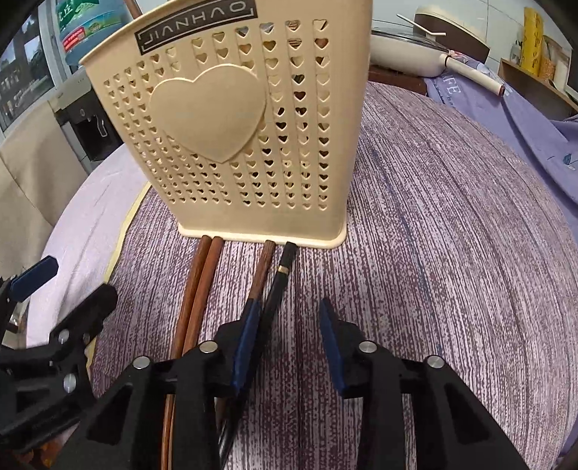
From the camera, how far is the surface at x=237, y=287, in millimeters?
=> Roughly 142mm.
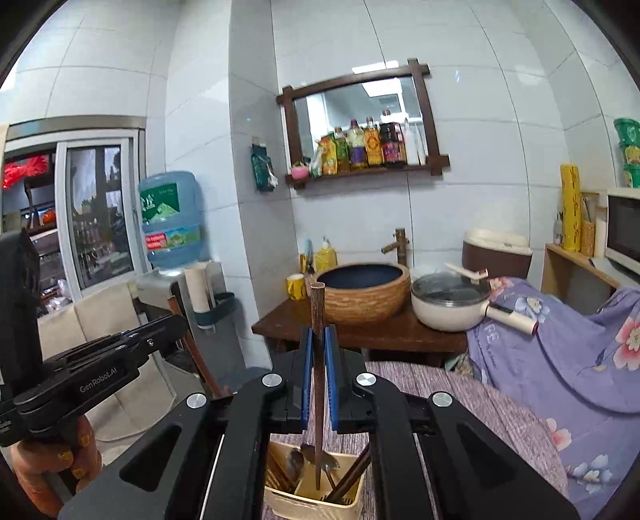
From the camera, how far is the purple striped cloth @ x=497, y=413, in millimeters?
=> Roughly 338mm.
